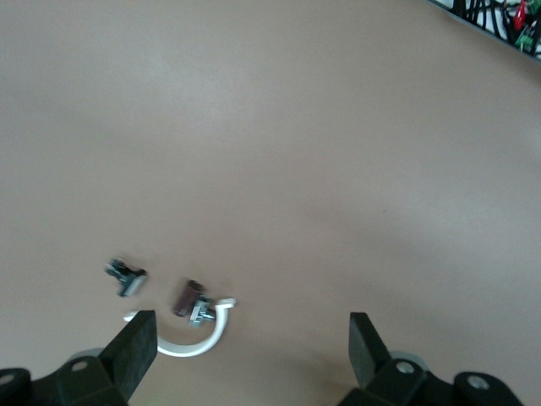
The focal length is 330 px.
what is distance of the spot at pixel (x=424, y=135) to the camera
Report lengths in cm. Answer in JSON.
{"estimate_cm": 52.7}
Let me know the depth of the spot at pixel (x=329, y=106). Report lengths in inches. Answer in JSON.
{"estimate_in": 20.8}
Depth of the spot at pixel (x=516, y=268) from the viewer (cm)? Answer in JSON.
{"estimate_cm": 55.3}
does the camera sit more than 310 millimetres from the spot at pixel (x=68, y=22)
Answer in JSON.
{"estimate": true}
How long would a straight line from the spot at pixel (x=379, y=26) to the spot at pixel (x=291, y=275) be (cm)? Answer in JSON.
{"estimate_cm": 42.8}
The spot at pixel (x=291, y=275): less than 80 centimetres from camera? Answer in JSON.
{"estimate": true}
